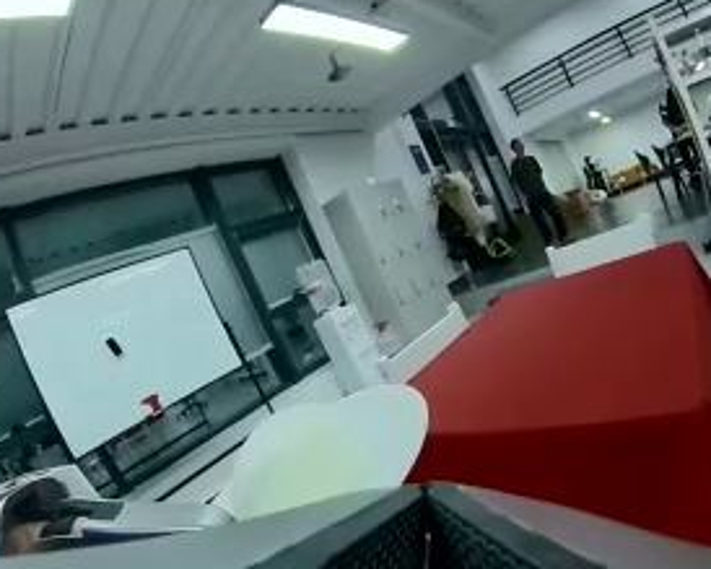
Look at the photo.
What distance separates the red table seen at (613,375) from the camera? (Use null if it's out of view.)
=> Approximately 1.4 feet.
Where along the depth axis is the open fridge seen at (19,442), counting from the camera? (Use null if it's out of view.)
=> null
